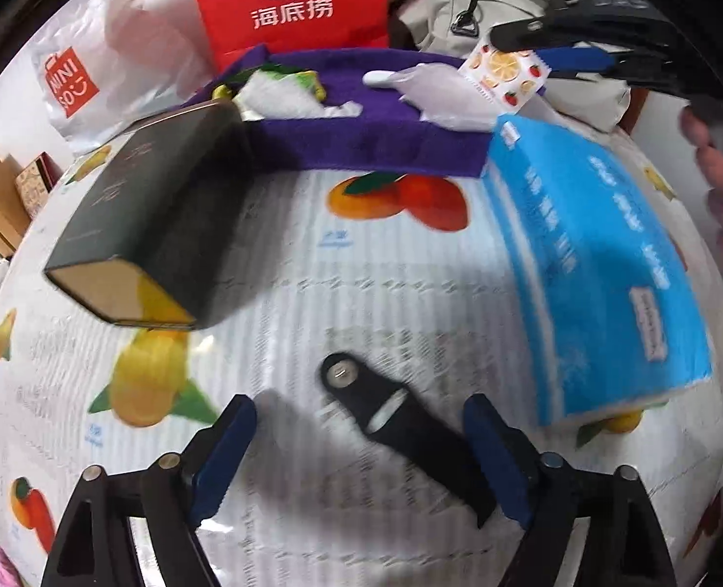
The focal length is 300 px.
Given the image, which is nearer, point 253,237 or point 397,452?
point 397,452

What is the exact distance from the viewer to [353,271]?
145 millimetres

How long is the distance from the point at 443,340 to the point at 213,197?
5.05 inches

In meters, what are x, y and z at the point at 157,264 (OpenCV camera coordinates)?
(-0.075, -0.012, 0.093)

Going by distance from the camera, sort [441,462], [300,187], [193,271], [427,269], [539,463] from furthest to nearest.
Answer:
1. [300,187]
2. [427,269]
3. [193,271]
4. [441,462]
5. [539,463]

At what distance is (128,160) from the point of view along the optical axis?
0.109 m

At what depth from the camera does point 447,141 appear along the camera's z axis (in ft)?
0.521

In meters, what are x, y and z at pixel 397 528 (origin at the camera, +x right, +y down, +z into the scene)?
(0.014, 0.087, 0.086)

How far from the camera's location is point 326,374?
0.391ft

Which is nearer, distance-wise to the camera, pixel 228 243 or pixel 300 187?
pixel 228 243

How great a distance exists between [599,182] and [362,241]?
12.5 centimetres

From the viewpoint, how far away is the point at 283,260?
15.0 cm

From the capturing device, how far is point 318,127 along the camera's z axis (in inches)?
6.26

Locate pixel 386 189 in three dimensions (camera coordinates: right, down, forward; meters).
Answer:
(0.015, -0.063, 0.175)

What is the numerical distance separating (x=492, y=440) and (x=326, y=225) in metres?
0.130

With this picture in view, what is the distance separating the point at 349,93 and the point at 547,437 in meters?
0.308

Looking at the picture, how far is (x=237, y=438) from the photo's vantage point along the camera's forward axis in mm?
87

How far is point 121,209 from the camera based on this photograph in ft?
0.289

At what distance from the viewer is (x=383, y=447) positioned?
103 millimetres

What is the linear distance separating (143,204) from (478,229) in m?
0.165

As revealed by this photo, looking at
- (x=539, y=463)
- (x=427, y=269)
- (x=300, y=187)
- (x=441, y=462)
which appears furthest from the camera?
(x=300, y=187)

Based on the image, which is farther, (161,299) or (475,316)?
(475,316)

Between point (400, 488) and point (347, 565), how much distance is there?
0.039 m
